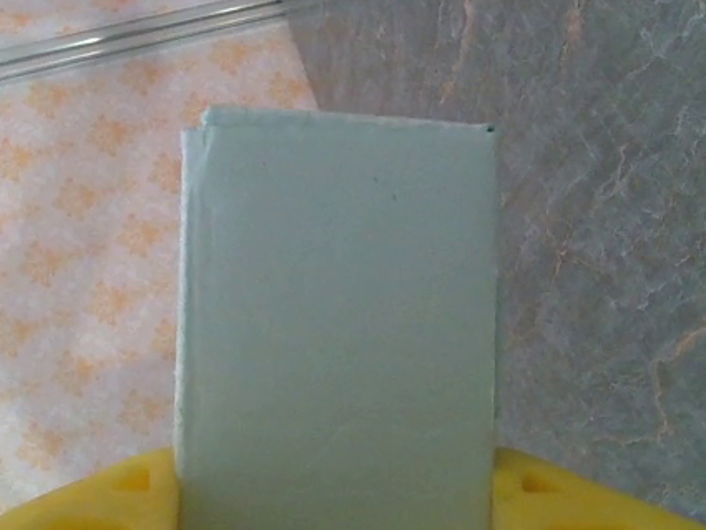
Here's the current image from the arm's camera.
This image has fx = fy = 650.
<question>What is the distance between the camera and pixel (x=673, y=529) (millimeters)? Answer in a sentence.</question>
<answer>The depth of pixel (x=673, y=529) is 69 mm.</answer>
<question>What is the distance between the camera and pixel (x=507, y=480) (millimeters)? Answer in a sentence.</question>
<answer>The depth of pixel (x=507, y=480) is 82 mm.</answer>
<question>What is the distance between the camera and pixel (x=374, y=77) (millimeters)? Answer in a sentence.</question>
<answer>The depth of pixel (x=374, y=77) is 648 mm.</answer>
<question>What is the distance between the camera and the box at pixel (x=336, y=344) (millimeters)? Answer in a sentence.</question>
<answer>The depth of the box at pixel (x=336, y=344) is 84 mm.</answer>
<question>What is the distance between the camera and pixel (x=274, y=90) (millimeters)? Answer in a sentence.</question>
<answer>The depth of pixel (x=274, y=90) is 905 mm.</answer>
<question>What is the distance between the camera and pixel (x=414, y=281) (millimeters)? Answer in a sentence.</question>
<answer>The depth of pixel (x=414, y=281) is 85 mm.</answer>
